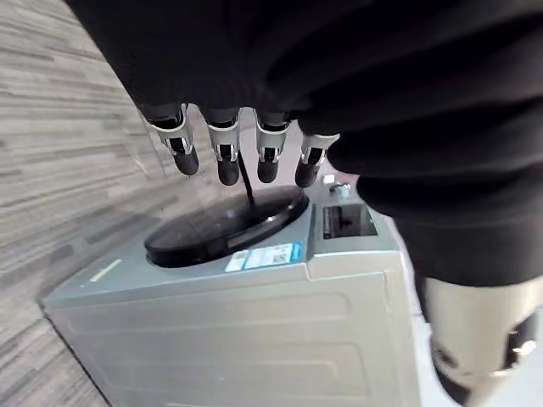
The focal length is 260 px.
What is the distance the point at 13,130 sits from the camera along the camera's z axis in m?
0.604

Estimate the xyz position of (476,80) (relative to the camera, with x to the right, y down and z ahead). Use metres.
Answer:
(0.052, -0.034, 0.066)

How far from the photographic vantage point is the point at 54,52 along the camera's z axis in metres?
0.732

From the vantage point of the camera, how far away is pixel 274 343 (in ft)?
1.323

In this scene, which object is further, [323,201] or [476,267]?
[323,201]

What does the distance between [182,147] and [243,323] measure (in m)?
0.351

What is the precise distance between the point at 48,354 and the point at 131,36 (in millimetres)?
805

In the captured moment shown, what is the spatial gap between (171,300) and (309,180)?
0.372 m

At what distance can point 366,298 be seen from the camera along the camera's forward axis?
0.342m

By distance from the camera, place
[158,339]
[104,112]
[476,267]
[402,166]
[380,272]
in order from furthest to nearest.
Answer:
[104,112], [158,339], [380,272], [476,267], [402,166]

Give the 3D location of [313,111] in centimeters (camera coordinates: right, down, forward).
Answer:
(0.9, -2.5, 6.3)

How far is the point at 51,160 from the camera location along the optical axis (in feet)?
2.205

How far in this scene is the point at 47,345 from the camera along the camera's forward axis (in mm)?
573

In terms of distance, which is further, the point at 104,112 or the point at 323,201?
the point at 104,112

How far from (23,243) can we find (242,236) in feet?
1.781

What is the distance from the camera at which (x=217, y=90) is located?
6.2cm

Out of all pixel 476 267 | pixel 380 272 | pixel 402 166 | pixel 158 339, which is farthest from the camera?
pixel 158 339

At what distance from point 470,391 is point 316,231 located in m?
0.251

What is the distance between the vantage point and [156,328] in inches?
18.34

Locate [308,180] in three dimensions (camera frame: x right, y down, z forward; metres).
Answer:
(0.019, -0.019, 0.157)

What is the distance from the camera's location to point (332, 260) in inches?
13.13

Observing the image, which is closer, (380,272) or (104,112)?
(380,272)

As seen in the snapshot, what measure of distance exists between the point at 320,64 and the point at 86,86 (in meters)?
1.035
